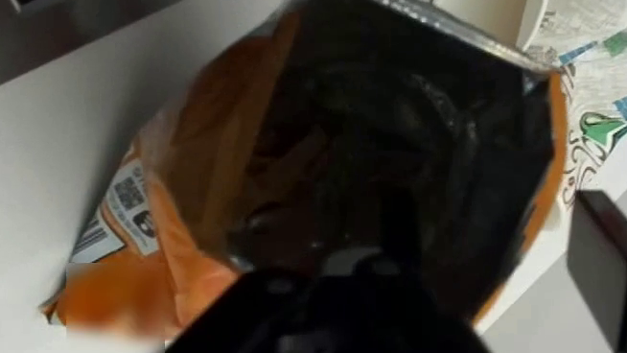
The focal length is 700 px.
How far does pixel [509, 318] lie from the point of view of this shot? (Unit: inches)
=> 21.3 in
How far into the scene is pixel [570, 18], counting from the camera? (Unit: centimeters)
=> 34.1 cm
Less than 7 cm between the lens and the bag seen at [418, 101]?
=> no
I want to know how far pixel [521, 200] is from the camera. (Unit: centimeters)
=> 14.9 cm
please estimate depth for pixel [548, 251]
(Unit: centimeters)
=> 55.3 cm
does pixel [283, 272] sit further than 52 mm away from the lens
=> yes
